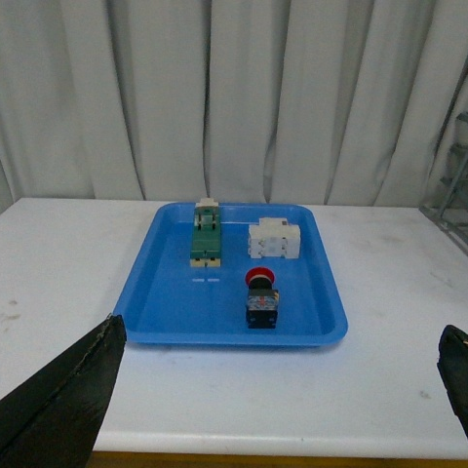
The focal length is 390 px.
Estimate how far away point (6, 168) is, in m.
0.695
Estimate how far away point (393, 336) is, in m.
0.453
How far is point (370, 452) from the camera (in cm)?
34.1
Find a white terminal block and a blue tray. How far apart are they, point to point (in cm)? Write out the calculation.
White terminal block: at (276, 238), depth ≈ 57.4 cm
Blue tray: at (175, 302), depth ≈ 49.7 cm
Offset in the image plane ≈ 15.9 cm
Depth offset = 57.4 - 49.7 = 7.7 cm
Distance = √(offset in the image plane² + depth offset²) = √(15.9² + 7.7²) = 17.7 cm
